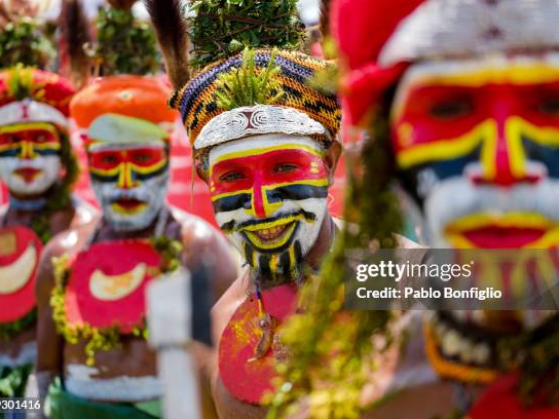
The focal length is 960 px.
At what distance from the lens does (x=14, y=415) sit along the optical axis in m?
5.05

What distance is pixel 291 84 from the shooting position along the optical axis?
2.88 m

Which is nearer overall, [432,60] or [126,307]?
[432,60]

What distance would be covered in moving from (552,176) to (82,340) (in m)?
3.25

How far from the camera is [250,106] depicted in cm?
285

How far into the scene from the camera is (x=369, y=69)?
5.59 ft

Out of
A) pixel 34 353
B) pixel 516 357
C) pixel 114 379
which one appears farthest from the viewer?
pixel 34 353

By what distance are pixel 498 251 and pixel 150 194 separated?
328cm

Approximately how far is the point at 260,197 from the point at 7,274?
2.93 metres

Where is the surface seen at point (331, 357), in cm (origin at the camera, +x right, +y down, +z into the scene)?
(10, 28, 182)

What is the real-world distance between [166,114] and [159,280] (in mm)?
3630

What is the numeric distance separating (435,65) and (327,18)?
1511 mm

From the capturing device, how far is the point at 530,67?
1566 millimetres

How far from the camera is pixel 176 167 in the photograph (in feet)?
23.5

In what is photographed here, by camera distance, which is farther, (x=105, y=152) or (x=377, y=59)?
(x=105, y=152)

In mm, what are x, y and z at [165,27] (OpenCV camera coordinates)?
(-415, -667, 3517)

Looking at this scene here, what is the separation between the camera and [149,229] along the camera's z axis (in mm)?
4713

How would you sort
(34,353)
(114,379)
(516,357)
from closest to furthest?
(516,357)
(114,379)
(34,353)

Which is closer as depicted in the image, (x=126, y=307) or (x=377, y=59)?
(x=377, y=59)

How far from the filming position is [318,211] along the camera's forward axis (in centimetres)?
288

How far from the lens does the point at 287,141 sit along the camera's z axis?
284 centimetres

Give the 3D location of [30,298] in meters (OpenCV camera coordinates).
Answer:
(-1.36, 0.48, 5.26)

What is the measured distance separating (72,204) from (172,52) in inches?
91.2
